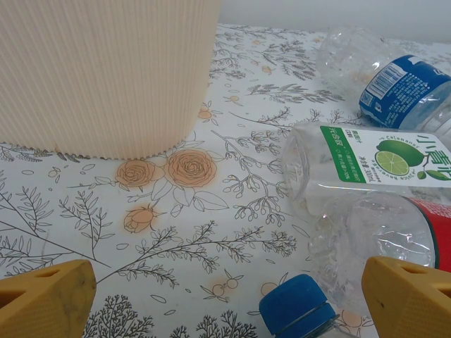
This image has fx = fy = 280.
Compared with the lime-label bottle at pixel (366, 158), the blue bottle cap at pixel (296, 310) sits to the left in the photo.
Against the blue bottle cap at pixel (296, 310), in depth from the camera, the lime-label bottle at pixel (366, 158) is farther.
The vertical direction in the picture that takes the blue bottle cap at pixel (296, 310) to the lime-label bottle at pixel (366, 158) is up.
